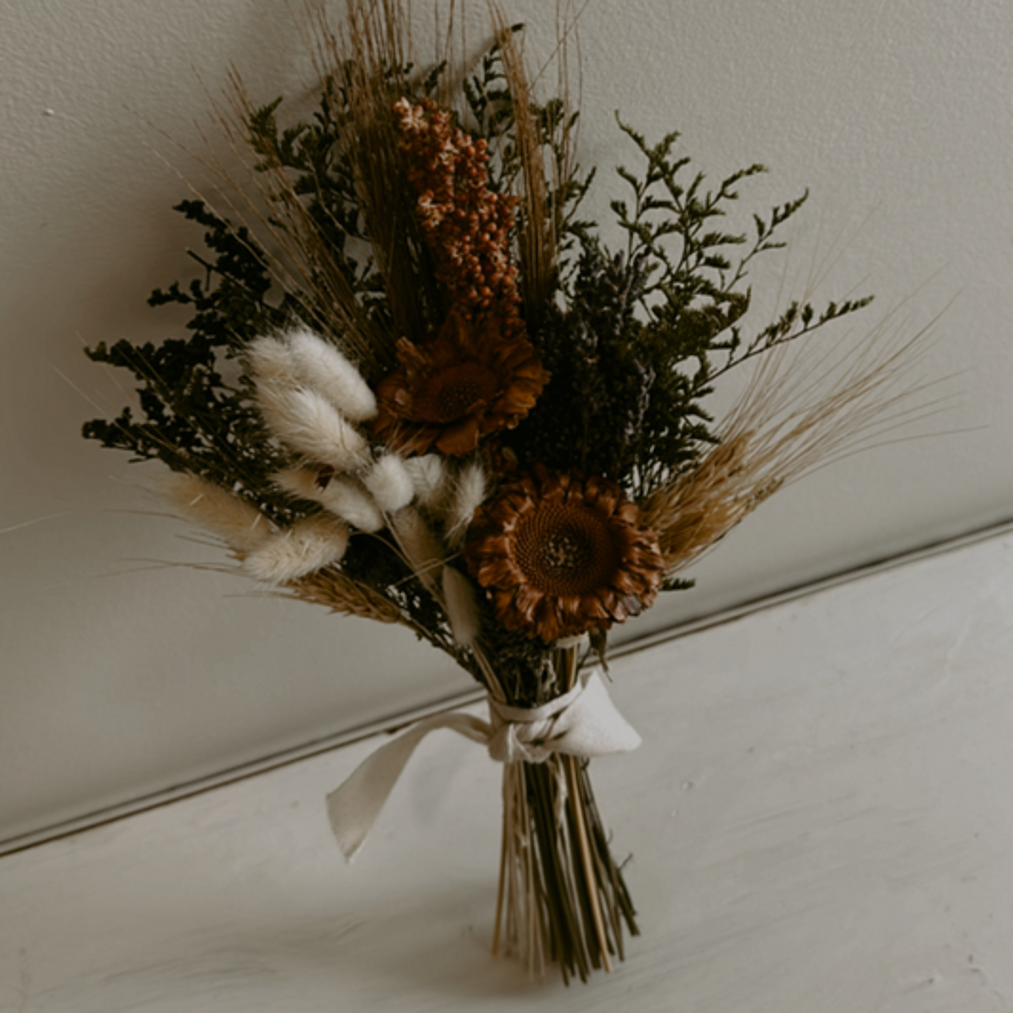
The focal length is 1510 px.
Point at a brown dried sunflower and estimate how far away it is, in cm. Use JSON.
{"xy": [563, 555], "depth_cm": 50.7}
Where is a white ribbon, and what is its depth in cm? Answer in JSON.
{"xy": [502, 744], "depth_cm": 57.3}
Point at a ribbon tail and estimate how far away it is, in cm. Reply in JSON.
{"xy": [384, 776], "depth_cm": 61.8}
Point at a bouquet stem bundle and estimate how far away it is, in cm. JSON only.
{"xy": [557, 869], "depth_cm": 59.9}
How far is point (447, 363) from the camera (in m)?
0.499
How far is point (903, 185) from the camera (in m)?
0.650
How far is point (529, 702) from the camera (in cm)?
57.4
